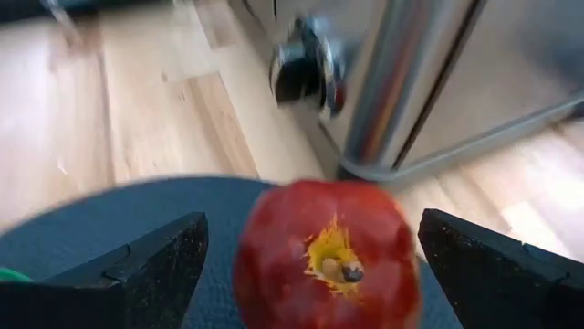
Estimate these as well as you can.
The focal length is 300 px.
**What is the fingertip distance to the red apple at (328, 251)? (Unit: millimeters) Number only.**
17

